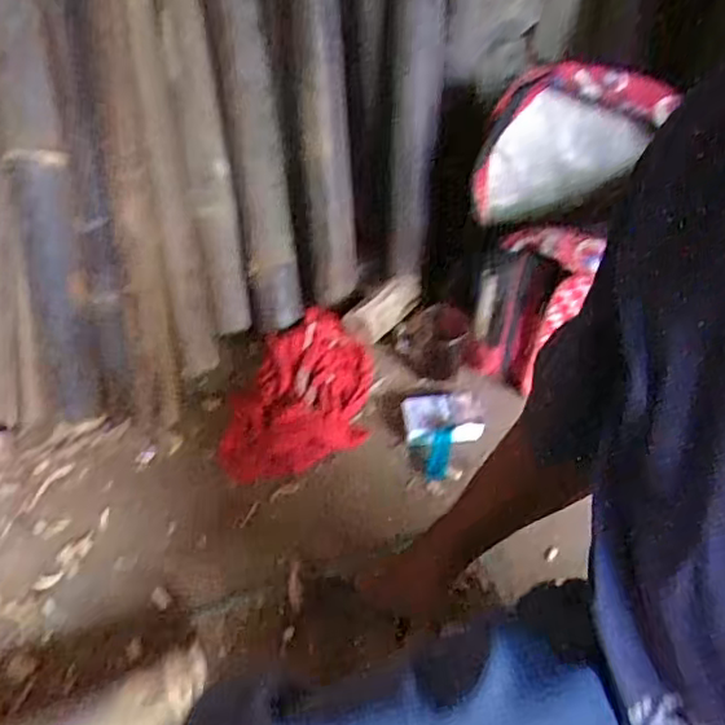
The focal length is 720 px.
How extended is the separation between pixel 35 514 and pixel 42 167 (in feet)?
1.34

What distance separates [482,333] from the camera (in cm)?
96.1

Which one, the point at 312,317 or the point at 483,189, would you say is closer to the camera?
the point at 483,189

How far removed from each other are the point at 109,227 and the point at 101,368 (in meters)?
0.18

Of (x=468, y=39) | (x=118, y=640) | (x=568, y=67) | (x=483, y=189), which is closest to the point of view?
(x=118, y=640)

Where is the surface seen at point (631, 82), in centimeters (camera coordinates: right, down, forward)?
(31.7, -33.1, 85.2)

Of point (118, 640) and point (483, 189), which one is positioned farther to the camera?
point (483, 189)

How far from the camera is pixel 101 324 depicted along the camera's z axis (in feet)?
3.10

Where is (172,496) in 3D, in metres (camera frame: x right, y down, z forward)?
(-0.225, 0.159, 0.857)

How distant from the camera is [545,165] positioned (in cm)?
93.3

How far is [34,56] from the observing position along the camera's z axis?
0.80 m

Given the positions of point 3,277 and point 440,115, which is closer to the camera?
point 3,277

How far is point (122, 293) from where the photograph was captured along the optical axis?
87.1cm

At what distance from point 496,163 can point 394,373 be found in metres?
0.31

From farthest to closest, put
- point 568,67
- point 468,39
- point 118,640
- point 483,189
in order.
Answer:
point 468,39, point 483,189, point 568,67, point 118,640

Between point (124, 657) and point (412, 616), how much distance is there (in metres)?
0.29

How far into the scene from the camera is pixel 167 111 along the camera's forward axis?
1020mm

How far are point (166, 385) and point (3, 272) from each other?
240 millimetres

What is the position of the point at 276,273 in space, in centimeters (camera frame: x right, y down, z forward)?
(-11.8, -12.2, 99.2)

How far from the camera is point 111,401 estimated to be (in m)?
0.95

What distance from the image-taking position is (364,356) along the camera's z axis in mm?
1019

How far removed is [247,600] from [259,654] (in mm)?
63

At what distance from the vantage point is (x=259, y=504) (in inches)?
34.46
